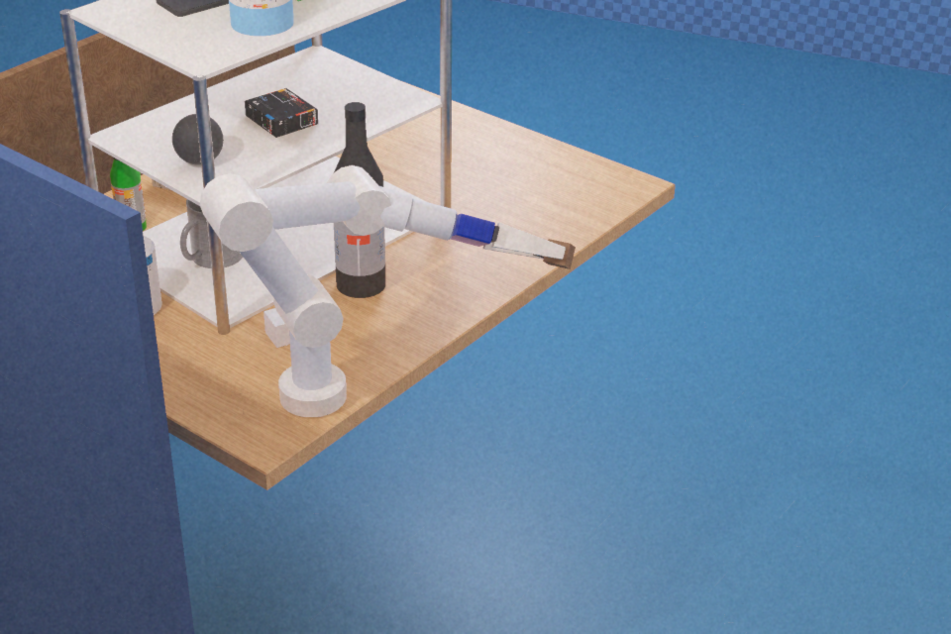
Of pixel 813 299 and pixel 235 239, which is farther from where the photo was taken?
pixel 813 299

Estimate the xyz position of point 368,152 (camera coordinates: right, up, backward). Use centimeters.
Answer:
(-15.4, 23.7, -220.5)

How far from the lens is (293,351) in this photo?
204.0 cm

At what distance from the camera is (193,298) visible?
7.525 ft

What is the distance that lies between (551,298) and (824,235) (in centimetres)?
76.7

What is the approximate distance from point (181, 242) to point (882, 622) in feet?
4.716

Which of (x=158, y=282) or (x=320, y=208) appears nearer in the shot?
(x=320, y=208)

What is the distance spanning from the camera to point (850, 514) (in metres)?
3.026

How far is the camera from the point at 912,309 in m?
3.622

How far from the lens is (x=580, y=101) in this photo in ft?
14.736

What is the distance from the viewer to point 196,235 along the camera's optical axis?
2.336 meters

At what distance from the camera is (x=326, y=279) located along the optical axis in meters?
2.351

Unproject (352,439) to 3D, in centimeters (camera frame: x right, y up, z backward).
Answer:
(-25.7, -25.5, -319.7)

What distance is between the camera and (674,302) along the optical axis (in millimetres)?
3632

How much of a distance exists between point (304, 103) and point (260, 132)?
0.082m

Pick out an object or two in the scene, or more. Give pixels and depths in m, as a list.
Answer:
- block (276, 328): 2.184 m
- ball (189, 139): 2.172 m

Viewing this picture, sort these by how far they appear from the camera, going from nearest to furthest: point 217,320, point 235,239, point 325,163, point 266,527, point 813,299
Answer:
point 235,239, point 217,320, point 325,163, point 266,527, point 813,299

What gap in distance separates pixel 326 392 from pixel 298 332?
0.375ft
